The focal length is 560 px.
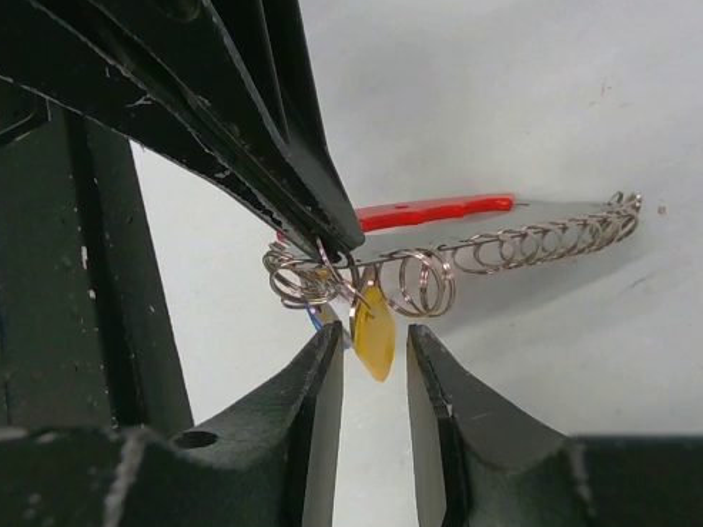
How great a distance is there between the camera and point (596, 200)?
10.19 inches

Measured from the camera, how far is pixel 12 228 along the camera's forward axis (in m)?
0.35

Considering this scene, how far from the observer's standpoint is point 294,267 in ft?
0.56

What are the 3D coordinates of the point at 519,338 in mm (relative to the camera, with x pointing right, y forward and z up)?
(76, 249, -34)

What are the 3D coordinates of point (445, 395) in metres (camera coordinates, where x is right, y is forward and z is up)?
(0.016, 0.093, -0.022)

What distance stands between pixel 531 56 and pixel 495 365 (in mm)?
165

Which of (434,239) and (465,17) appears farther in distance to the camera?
(465,17)

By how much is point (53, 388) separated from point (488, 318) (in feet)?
0.78

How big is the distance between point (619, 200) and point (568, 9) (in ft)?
0.38

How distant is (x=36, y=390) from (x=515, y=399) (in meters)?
0.26

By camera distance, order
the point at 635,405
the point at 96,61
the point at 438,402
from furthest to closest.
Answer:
the point at 635,405 > the point at 96,61 > the point at 438,402

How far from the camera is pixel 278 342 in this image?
283 millimetres

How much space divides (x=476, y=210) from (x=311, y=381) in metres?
0.19

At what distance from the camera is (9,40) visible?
0.11m

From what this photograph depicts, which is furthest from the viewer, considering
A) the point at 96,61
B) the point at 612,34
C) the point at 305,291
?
the point at 612,34

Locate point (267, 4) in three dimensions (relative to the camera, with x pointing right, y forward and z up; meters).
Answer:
(-0.024, 0.160, 0.073)

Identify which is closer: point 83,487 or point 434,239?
point 83,487

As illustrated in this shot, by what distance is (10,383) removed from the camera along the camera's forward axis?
1.040 feet

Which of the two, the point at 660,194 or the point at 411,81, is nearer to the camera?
the point at 660,194

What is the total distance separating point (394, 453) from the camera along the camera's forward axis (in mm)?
249

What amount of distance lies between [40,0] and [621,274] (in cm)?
23.4

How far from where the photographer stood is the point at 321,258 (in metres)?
0.16

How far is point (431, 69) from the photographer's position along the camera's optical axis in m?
0.31
